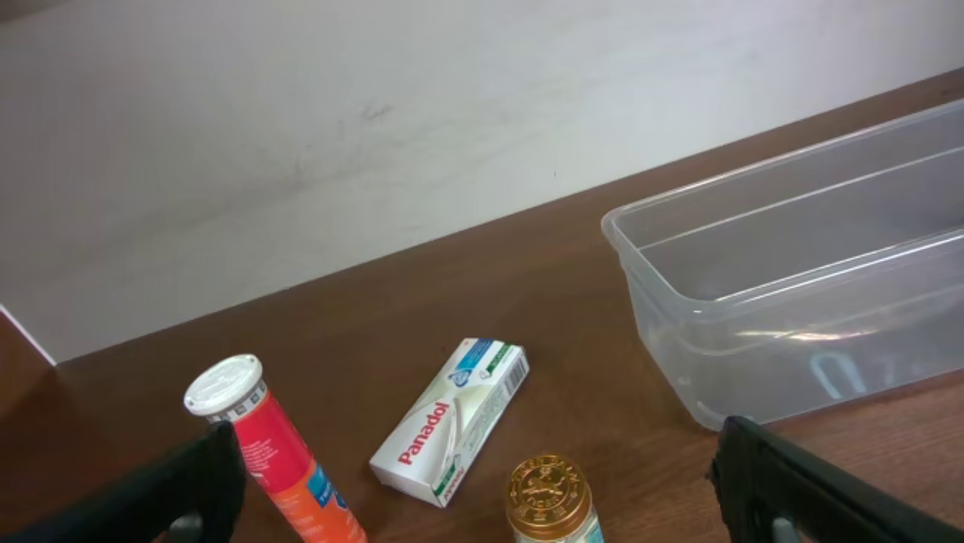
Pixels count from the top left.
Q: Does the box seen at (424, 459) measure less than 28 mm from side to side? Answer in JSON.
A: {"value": false}
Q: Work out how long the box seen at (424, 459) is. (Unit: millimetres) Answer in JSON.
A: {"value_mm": 117}
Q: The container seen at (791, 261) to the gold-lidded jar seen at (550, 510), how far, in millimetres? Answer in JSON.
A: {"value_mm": 271}
